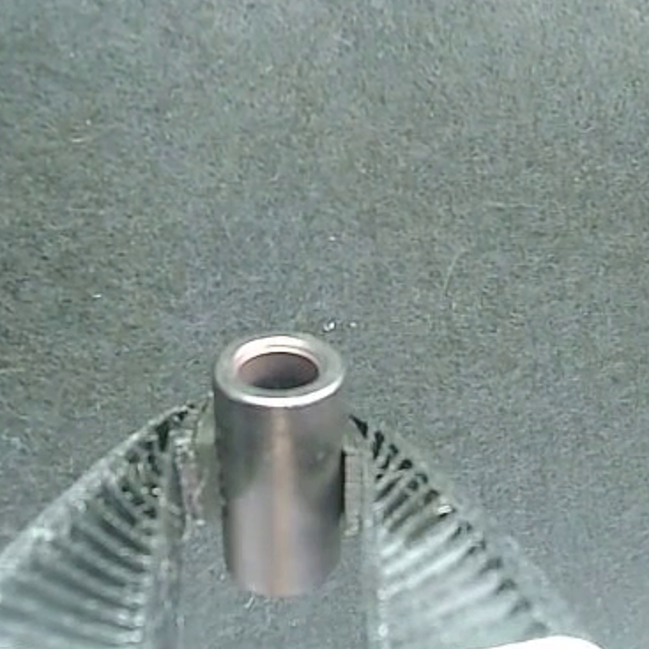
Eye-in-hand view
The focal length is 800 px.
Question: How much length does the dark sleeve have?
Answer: 4.0 cm

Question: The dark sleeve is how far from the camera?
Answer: 11.4 cm

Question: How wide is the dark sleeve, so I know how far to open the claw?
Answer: 1.8 cm

